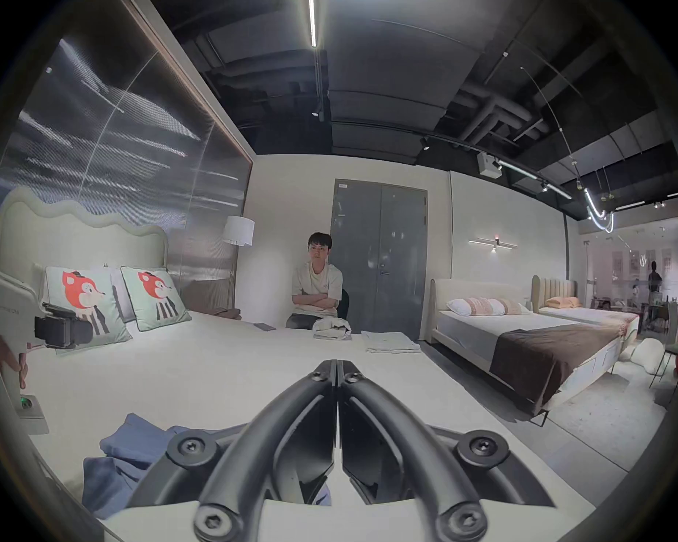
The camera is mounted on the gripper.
For this image, determine the depth of the spot at [181, 185]. Use m. Roughly is fine. Approximately 1.5 metres
Next: the spot at [377, 372] or the spot at [390, 192], which is closer to the camera? The spot at [377, 372]
Find the depth of the spot at [311, 222]. Use m. Roughly is fine. Approximately 2.9 metres
Looking at this photo, what's the depth of the spot at [504, 276], in m? Roughly is fine. Approximately 2.8 metres
